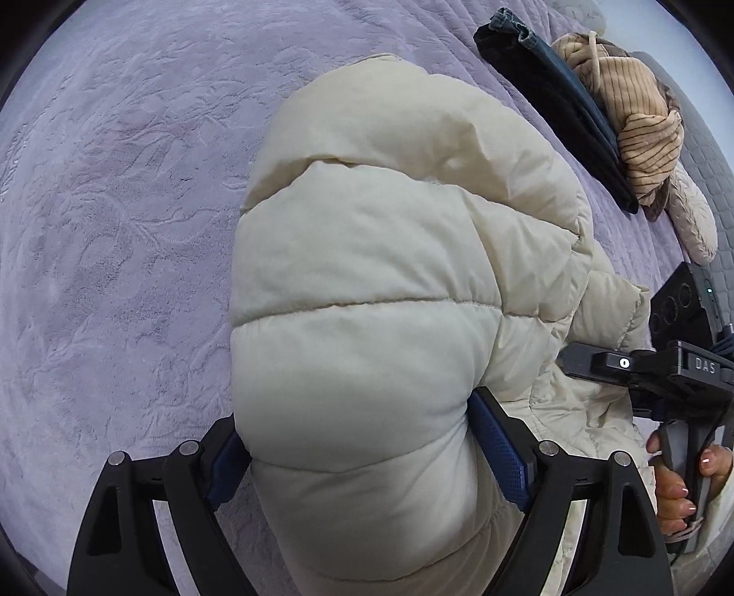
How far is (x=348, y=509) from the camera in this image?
7.0cm

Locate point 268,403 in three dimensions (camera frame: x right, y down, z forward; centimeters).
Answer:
(-2.7, 2.4, 6.8)

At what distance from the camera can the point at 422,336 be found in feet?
0.24

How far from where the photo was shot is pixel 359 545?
7.0 cm

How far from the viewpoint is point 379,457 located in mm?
71

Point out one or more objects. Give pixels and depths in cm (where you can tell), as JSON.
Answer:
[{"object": "cream puffer jacket", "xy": [367, 284], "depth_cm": 6.9}, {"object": "bed", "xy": [115, 206]}, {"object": "tan striped garment", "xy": [633, 119]}]

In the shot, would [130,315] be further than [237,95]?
No

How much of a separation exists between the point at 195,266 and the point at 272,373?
99mm

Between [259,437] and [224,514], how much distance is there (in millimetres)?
96

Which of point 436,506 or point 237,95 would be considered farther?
point 237,95

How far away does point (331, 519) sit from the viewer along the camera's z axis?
2.80 inches

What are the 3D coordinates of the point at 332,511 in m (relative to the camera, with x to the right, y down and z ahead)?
(-0.011, 0.061, 0.071)

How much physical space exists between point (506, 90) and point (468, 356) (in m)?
0.41

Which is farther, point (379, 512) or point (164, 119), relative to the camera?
point (164, 119)

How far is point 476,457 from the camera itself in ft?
0.30

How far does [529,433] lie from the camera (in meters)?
0.07

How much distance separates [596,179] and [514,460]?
0.54 m

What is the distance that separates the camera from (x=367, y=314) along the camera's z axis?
0.227 ft
